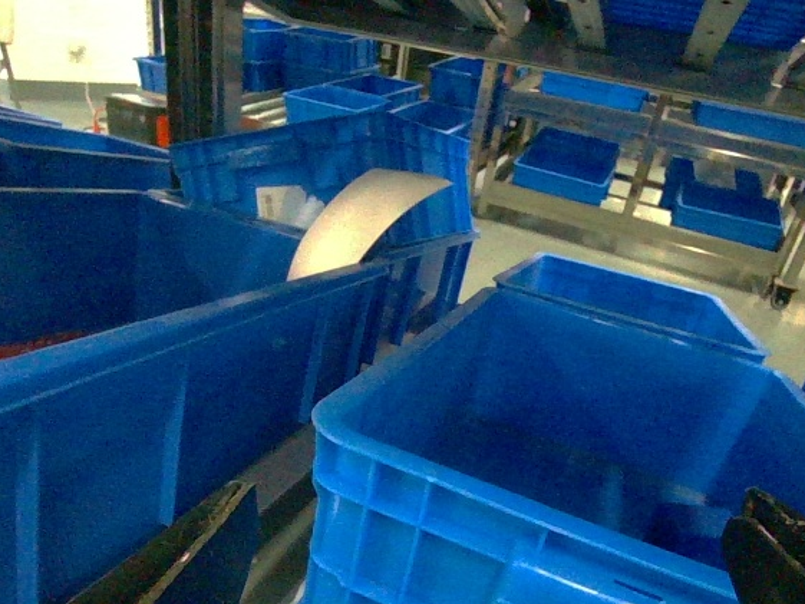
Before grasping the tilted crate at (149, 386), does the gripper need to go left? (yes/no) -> yes
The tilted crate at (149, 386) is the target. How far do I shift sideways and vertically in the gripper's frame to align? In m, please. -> 0.183 m left, then 0.119 m down
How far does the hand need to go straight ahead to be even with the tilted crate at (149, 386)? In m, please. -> approximately 0.213 m
